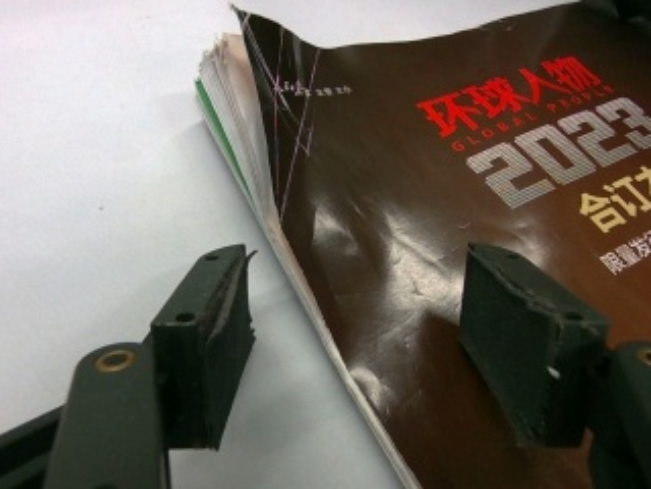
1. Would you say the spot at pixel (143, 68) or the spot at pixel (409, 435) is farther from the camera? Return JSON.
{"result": "spot at pixel (143, 68)"}
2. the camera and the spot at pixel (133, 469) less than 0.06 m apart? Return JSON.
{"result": true}
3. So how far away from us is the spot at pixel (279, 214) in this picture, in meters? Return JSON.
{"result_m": 0.120}
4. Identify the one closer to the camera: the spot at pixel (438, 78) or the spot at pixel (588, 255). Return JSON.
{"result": "spot at pixel (588, 255)"}
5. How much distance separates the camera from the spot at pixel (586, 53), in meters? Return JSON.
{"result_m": 0.180}
